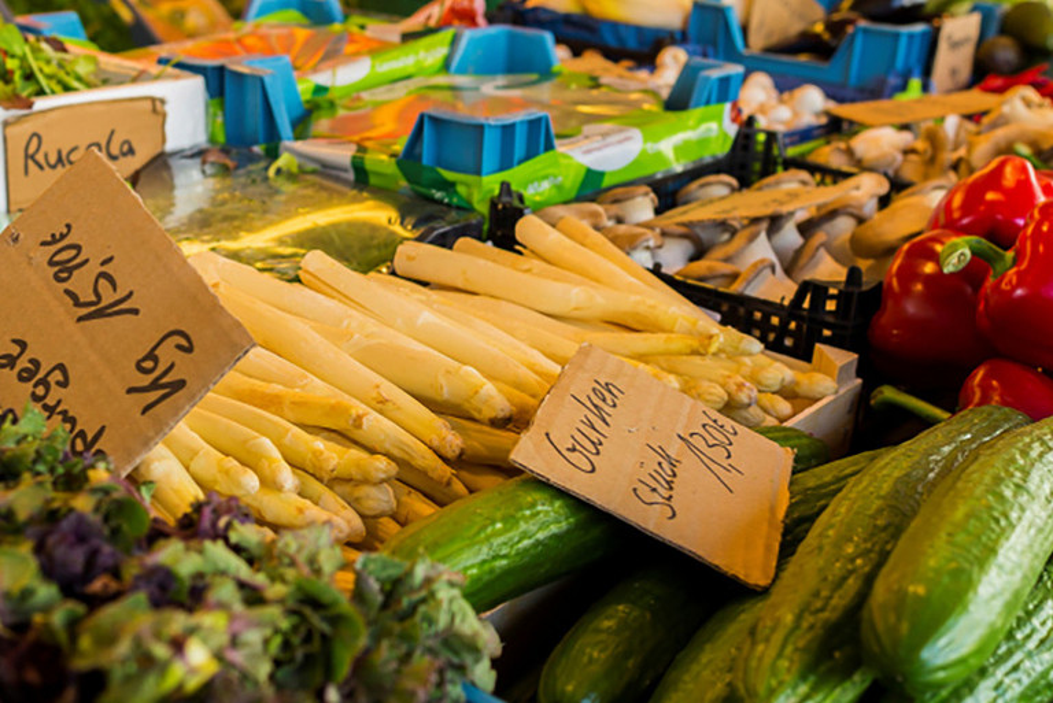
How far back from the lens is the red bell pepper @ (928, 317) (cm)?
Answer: 107.2cm
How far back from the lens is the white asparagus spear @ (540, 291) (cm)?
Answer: 103.9cm
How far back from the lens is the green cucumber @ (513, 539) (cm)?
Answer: 79.2cm
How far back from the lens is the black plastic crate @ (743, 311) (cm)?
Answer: 110.9cm
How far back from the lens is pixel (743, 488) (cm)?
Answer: 85.0cm
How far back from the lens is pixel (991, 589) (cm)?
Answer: 70.6cm
